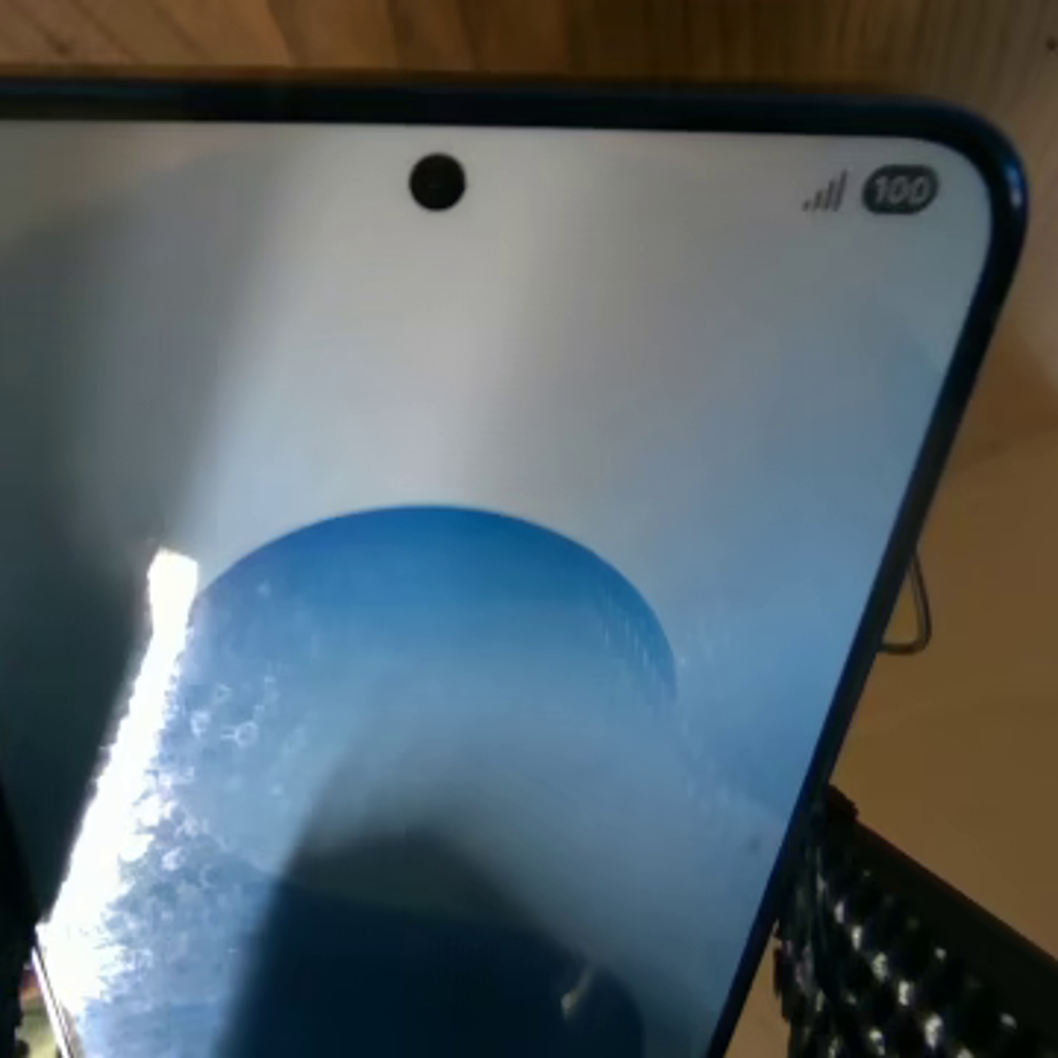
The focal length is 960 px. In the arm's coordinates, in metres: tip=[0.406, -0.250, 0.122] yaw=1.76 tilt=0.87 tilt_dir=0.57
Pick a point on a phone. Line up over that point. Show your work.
Phone: at (415, 398)
Going straight down, the gripper lands at: (403, 867)
Gap right in the image ≈ 0.013 m
Gap up in the image ≈ 0.041 m
Image right, in the arm's axes = (cos(yaw), sin(yaw)) = (cos(1.76), sin(1.76)) = (-0.188, 0.982)
Image up, in the arm's axes = (-sin(yaw), cos(yaw)) = (-0.982, -0.188)
Move = gap right × image right + gap up × image up = 0.013 × (-0.188, 0.982) + 0.041 × (-0.982, -0.188) = (-0.043, 0.005) m
New position = tip + move = (0.406, -0.250) + (-0.043, 0.005) = (0.363, -0.245) m
Length of the move = √((-0.043)² + 0.005²) = 0.043 m
Already lined up (within 0.02 m)? 0.043 ≥ 0.02, so no
